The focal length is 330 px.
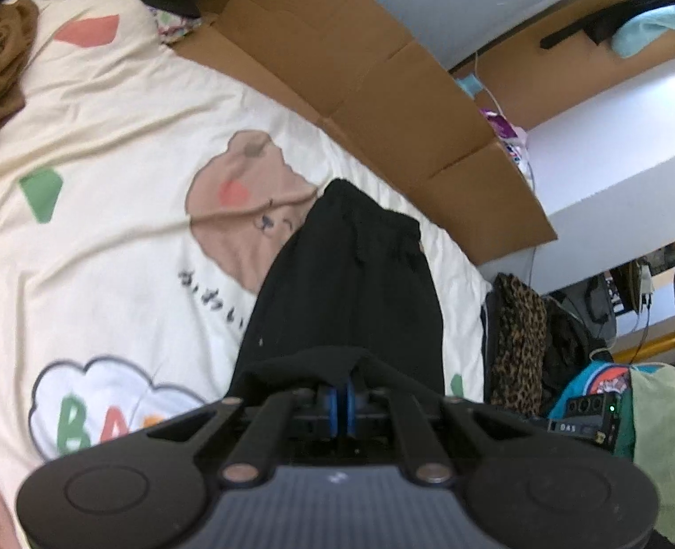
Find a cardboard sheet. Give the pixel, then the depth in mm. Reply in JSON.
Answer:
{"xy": [385, 96], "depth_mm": 482}

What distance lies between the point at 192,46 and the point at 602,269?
916 mm

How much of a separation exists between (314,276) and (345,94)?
0.357 meters

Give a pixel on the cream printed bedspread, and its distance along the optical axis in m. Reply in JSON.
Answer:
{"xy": [119, 131], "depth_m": 0.246}

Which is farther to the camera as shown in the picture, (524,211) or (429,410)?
(524,211)

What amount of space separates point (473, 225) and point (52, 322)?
65.6 centimetres

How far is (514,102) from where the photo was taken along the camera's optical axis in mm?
656

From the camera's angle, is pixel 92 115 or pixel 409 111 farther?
pixel 409 111

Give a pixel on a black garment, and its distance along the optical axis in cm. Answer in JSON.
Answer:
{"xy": [354, 278], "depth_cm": 35.0}

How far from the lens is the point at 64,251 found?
0.191 m

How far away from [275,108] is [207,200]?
19.8 cm

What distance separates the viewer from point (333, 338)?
306mm

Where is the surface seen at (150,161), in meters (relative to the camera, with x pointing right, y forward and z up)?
(-0.175, 0.266, 0.110)

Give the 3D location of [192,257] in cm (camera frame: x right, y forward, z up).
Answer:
(-12.5, 26.9, 1.7)

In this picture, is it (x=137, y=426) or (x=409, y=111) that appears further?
(x=409, y=111)

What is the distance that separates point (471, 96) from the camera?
1.667 ft

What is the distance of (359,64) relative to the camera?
0.454 meters

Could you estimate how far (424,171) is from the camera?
563mm

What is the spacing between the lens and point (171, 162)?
0.922 ft

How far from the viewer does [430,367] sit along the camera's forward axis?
1.269ft
